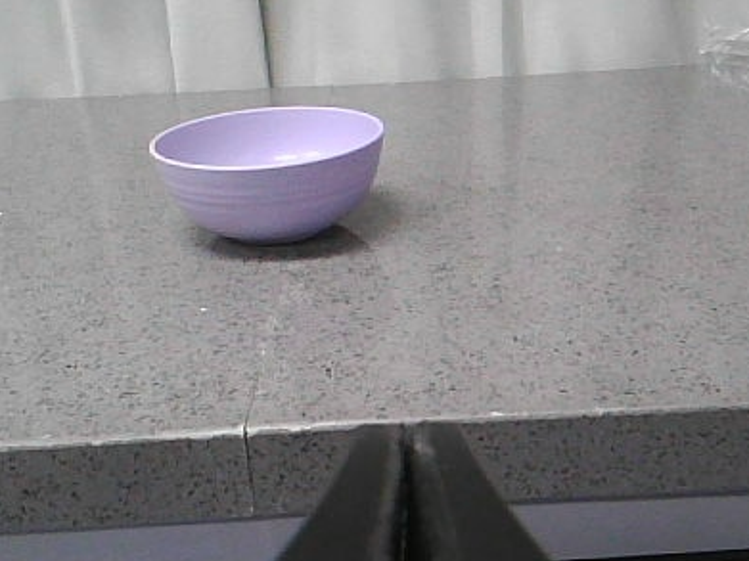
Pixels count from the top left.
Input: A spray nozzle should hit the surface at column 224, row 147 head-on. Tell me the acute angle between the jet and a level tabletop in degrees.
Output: about 17°
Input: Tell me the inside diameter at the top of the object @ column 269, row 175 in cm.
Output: about 12.7 cm
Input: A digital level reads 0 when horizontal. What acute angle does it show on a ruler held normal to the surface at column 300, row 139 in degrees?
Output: about 18°
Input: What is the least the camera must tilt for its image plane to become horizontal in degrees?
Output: about 67°
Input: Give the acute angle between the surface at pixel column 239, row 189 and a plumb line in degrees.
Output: about 19°
